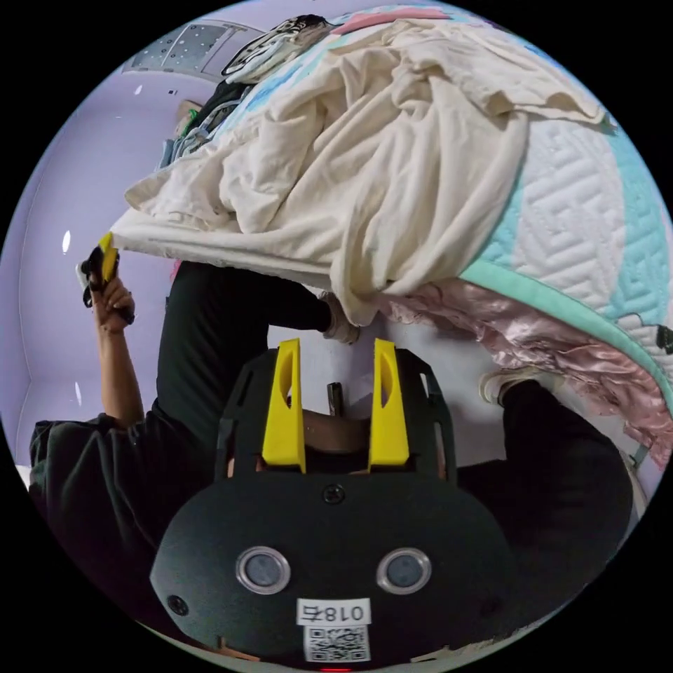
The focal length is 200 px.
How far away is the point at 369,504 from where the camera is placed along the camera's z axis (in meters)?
0.042

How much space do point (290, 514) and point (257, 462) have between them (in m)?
0.024

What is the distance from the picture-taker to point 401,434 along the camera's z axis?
0.067 metres

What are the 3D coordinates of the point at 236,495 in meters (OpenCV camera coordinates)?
(-0.029, 0.043, 0.042)

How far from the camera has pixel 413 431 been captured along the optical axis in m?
0.067

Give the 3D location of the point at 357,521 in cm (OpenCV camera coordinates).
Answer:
(0.5, 4.5, 3.8)

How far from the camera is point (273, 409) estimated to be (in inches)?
2.95

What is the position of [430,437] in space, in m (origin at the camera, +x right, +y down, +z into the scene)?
(0.035, 0.035, 0.065)

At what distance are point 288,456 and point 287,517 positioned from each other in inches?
0.87

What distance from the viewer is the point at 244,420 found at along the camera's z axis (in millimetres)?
70

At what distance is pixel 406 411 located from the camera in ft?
0.246

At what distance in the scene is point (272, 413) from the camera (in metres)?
0.073

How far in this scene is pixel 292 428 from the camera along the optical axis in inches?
2.68

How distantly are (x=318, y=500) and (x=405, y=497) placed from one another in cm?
2.4

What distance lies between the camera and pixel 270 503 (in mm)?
41
